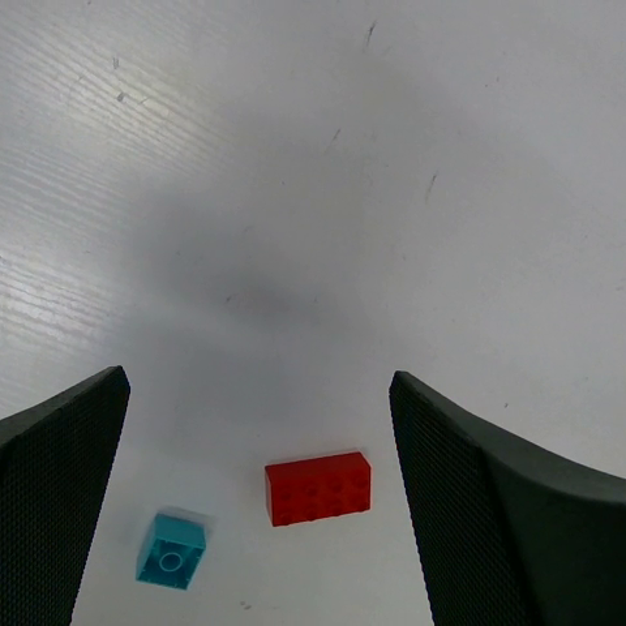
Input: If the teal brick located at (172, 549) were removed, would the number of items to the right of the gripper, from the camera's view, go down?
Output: no
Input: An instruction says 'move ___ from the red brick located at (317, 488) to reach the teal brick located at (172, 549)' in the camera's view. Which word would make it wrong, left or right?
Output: right
